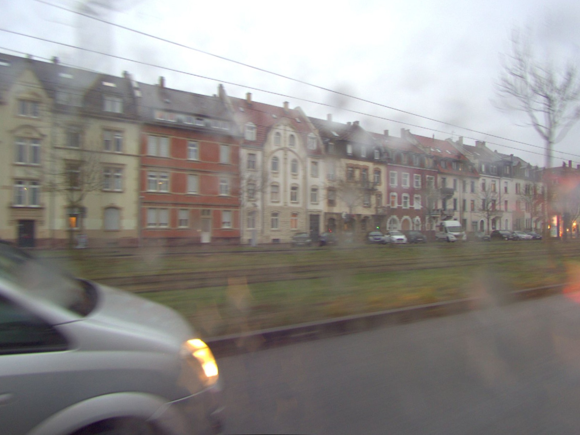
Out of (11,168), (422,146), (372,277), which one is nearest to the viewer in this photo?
(372,277)

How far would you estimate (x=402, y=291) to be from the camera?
279 inches

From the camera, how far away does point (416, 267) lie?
12.1 metres

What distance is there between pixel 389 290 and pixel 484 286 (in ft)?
7.30

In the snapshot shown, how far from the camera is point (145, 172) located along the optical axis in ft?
114

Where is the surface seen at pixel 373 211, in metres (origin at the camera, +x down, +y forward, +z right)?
(-0.77, 52.16, 11.99)

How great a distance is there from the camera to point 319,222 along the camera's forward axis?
4700 cm

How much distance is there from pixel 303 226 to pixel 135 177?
20.8m

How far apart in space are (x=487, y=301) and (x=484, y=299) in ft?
0.20

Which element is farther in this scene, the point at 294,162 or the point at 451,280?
the point at 294,162

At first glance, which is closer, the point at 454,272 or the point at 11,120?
the point at 454,272

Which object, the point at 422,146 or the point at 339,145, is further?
the point at 422,146

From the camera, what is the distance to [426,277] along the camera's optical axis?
30.8 feet

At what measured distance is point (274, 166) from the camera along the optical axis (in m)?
44.1

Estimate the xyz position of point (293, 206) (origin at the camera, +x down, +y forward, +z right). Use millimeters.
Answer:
(-1275, 44551, 374)

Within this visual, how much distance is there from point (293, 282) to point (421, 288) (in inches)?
112

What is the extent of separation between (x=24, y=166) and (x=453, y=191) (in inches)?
2421

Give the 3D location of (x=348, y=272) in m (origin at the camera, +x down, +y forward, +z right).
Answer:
(1.56, 10.70, 1.71)

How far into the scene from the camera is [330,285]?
816cm

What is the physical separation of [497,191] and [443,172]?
1741 centimetres

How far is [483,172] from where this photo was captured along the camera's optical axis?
68.6m

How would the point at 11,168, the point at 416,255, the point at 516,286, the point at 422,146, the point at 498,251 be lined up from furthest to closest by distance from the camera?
the point at 422,146, the point at 11,168, the point at 498,251, the point at 416,255, the point at 516,286

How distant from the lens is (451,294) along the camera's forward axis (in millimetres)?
7059
